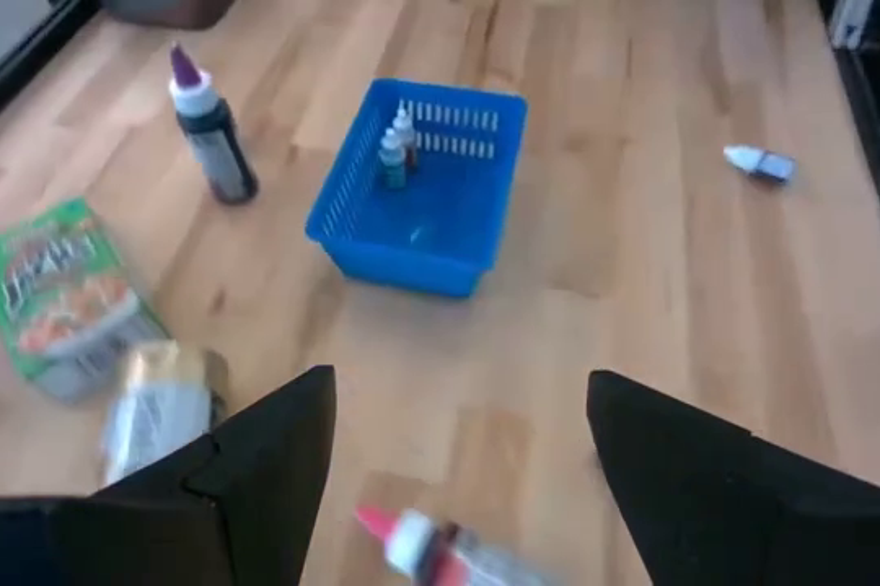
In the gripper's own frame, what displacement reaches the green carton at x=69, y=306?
left 21.4 centimetres, then down 5.5 centimetres, then forward 19.0 centimetres
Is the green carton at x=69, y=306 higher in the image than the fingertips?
yes
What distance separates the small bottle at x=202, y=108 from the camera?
approximately 33.2 centimetres
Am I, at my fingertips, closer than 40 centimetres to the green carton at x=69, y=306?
yes
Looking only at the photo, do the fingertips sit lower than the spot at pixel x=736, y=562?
no
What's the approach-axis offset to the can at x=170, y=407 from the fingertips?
approximately 12.7 centimetres
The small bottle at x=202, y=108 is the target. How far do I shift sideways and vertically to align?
left 14.5 centimetres, then up 5.5 centimetres
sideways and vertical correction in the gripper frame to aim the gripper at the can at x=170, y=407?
left 13.1 centimetres, then down 8.3 centimetres
